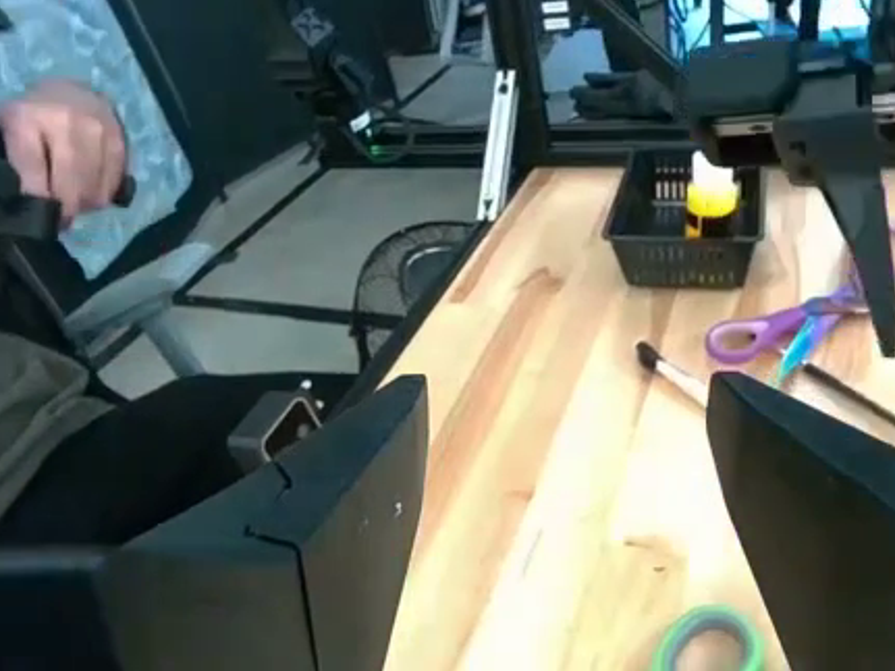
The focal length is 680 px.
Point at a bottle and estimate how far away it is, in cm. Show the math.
Pixel: (715, 192)
Opposite edges: (686, 195), (738, 195)
Size in pixels = 738 - 686 = 52 px
Actual size ≈ 3.5 cm
Depth = focal length × actual size / size in pixels = 680 × 3.5 / 52 = 45.8 cm
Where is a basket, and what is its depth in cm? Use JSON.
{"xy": [669, 260], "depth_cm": 49.0}
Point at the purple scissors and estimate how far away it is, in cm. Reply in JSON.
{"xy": [806, 320], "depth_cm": 44.4}
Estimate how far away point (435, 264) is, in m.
1.228
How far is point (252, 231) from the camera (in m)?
2.579
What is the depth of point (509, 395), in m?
0.447
